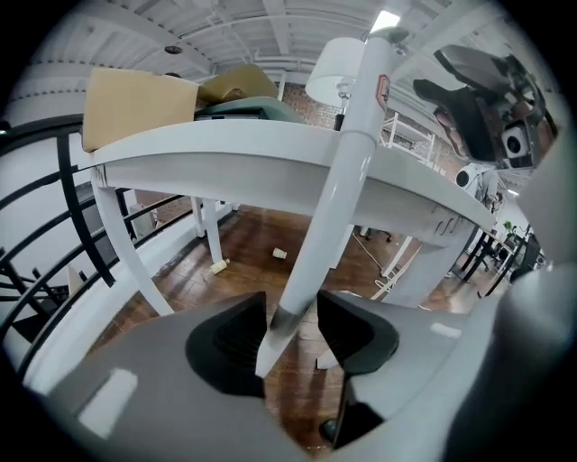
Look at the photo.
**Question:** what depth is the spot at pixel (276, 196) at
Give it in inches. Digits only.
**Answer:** 4.9

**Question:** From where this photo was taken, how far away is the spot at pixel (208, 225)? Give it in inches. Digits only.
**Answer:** 30.0

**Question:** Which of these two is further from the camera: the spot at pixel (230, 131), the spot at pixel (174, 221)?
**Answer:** spot at pixel (174, 221)

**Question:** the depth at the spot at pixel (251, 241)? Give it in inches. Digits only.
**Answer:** 48.6

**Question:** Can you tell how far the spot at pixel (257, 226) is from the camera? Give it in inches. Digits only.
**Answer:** 58.6

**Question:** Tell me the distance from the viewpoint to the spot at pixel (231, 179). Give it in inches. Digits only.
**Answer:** 4.7

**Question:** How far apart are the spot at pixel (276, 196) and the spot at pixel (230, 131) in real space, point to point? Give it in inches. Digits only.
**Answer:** 2.6

